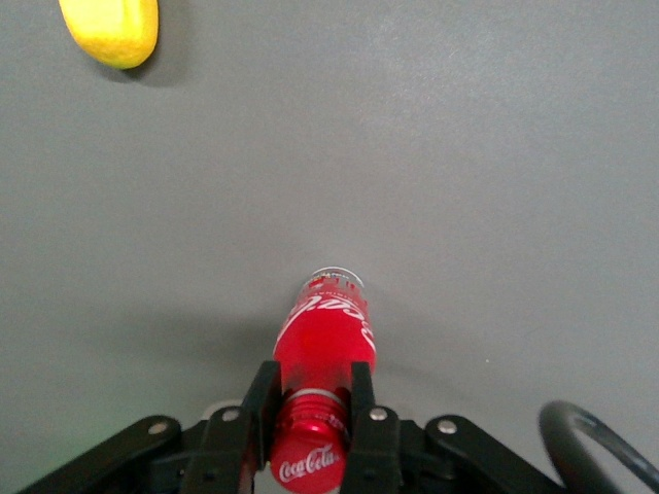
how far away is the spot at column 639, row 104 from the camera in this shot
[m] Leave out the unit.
0.28
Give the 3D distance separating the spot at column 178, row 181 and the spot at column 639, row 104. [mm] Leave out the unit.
338
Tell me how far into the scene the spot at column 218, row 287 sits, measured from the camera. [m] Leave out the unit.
0.30
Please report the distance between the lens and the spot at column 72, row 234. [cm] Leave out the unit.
30
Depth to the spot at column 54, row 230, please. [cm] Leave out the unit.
30
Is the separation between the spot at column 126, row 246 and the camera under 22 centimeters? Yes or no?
no
